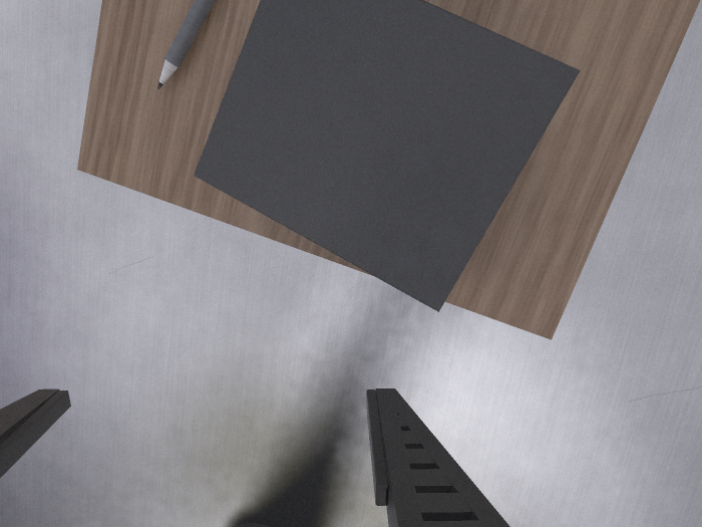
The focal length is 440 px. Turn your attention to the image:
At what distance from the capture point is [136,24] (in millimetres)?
303

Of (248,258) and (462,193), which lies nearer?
(462,193)

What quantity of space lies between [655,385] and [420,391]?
5.44 inches

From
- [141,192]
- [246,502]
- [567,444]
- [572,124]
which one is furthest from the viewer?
[246,502]

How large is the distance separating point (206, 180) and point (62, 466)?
332mm

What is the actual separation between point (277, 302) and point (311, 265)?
38mm

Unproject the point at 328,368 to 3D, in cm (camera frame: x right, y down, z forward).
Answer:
(-1.6, 7.4, 31.0)

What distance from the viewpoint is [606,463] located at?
0.899 ft

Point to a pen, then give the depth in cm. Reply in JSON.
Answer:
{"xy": [188, 33], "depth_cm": 28.5}

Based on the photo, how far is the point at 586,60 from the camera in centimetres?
24.1

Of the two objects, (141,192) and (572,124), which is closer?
(572,124)

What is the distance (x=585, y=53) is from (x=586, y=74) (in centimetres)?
1.1

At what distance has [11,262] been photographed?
365mm

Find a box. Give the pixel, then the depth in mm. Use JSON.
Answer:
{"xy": [380, 128], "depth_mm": 193}

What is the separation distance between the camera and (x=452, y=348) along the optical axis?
11.25 inches

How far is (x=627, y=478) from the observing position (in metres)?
0.272

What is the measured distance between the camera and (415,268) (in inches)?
7.86

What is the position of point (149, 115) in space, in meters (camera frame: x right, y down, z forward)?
(-0.142, -0.104, 0.312)

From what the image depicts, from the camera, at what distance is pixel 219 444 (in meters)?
0.343
